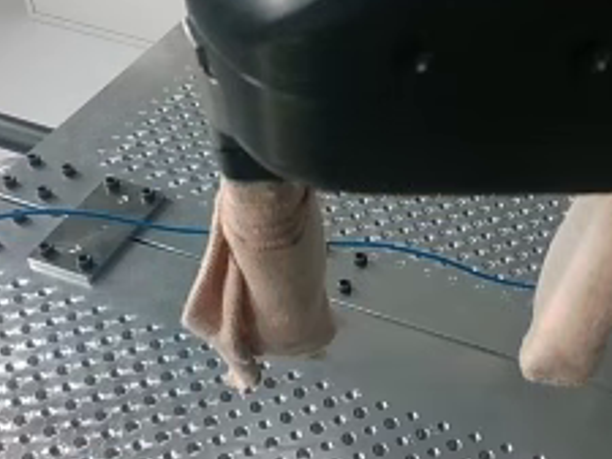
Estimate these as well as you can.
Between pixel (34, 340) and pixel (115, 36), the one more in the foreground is pixel (34, 340).
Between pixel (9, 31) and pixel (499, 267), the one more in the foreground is pixel (499, 267).
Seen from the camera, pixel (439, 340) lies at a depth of 54.1 centimetres.
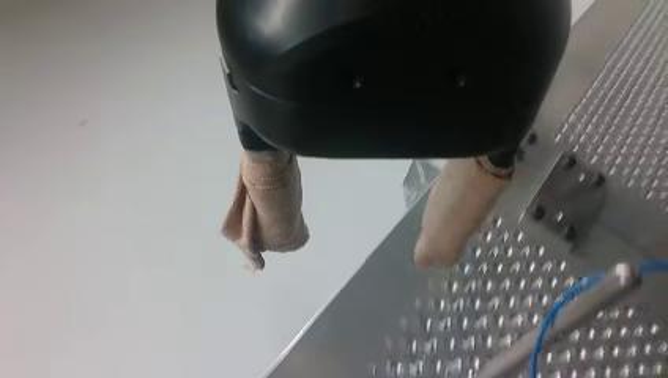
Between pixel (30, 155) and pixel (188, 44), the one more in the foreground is pixel (30, 155).
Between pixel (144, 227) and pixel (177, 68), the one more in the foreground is pixel (144, 227).
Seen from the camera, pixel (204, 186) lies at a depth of 113.9 centimetres.
